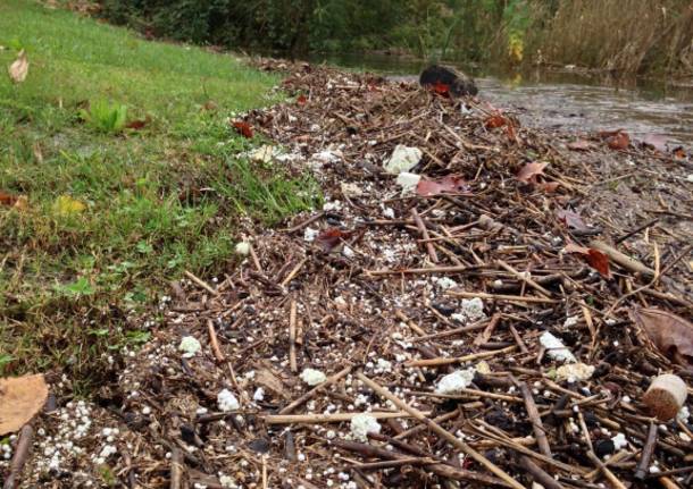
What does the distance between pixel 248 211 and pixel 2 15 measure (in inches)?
233

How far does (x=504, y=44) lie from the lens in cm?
947

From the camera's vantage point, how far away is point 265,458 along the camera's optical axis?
1507 mm

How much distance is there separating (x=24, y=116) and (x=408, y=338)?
2.39 m

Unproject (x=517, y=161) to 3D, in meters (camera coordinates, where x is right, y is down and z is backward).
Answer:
(0.76, -0.37, -2.82)

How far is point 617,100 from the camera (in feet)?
19.5

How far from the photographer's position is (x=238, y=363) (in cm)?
179

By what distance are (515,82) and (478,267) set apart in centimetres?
578

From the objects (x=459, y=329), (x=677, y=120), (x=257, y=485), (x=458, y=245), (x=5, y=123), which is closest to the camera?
(x=257, y=485)

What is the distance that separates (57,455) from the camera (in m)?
1.51

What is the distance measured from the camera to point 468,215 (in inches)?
96.2

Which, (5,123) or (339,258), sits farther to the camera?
(5,123)

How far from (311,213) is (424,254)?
19.3 inches

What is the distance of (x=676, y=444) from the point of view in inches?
60.0

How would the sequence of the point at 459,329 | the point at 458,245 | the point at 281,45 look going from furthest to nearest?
the point at 281,45 → the point at 458,245 → the point at 459,329

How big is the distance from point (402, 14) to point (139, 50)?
6865 mm

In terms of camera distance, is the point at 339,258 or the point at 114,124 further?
the point at 114,124

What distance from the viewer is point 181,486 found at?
1.42 meters

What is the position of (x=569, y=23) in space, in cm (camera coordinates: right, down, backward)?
(301, -299, -863)

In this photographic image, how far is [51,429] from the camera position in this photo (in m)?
1.59

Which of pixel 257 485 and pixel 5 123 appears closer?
pixel 257 485

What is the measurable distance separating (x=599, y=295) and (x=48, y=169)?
7.16 feet

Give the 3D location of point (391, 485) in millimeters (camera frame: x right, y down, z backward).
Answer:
(102, 548, -1454)
